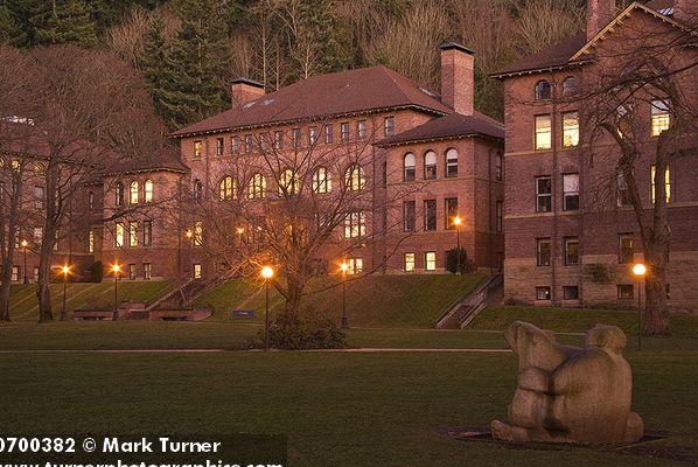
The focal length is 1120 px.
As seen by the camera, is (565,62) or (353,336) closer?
(353,336)

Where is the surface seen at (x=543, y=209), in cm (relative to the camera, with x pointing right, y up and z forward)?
(1127, 139, 6483)

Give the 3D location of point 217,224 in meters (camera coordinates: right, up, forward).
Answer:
(-4.66, 0.31, 39.80)

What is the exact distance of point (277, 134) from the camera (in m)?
74.8

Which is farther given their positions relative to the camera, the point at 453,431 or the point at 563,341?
the point at 563,341

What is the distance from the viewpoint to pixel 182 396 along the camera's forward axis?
70.3ft

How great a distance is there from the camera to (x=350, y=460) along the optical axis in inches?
544

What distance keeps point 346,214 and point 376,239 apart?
31.6 m

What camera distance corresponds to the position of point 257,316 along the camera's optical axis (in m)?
68.9

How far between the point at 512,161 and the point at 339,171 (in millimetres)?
26610

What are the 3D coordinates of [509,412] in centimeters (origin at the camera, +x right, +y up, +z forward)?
(220, -246, 1535)

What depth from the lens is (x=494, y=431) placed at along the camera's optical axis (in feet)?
50.5

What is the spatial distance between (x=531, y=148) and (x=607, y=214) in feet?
20.8

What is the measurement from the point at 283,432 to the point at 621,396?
4.89 metres

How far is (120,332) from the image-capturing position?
166 feet

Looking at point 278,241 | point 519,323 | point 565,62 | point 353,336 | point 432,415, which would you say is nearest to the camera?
point 519,323

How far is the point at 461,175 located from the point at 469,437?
2294 inches

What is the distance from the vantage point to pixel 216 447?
14455mm

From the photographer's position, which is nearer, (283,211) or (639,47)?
(639,47)

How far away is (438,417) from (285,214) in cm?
2240

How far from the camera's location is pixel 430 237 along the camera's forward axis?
245ft

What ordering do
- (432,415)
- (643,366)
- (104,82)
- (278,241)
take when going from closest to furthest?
(432,415), (643,366), (278,241), (104,82)

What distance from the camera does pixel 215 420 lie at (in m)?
17.6
